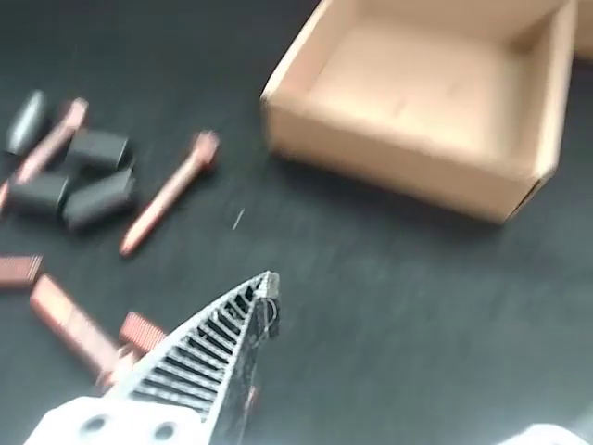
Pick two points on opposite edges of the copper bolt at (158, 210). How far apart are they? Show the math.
Actual size ≈ 9.4 cm
Edges: (126, 255), (215, 134)
Apparent size = sqrt((215 - 126)^2 + (255 - 134)^2) = 150 px
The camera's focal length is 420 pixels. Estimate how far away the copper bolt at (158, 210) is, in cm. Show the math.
Depth = focal length * actual size / apparent size = 420 * 9.4 / 150 = 26.3 cm
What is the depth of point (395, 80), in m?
0.317
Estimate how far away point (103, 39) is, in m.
0.373
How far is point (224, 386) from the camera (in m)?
0.086
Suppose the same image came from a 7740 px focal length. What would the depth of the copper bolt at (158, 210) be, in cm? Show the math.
Depth = focal length * actual size / apparent size = 7740 * 9.4 / 150 = 485.0 cm
